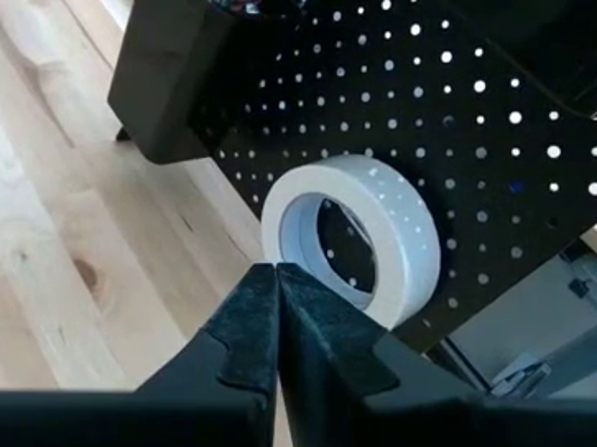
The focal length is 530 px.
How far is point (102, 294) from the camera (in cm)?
35.2
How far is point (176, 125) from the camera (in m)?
0.366
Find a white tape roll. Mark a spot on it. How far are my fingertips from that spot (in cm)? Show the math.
Where the fingertips would meet: at (277, 279), depth ≈ 10.9 cm
White tape roll: at (351, 179), depth ≈ 30.5 cm
Forward = object depth − fingertip depth = 30.5 − 10.9 = 19.6 cm
Right of the fingertips ≈ 6.1 cm
Down from the fingertips ≈ -2.4 cm
Distance = √(forward² + right² + down²) = √(19.6² + 6.1² + (-2.4)²) = 20.7 cm
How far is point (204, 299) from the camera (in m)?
0.380
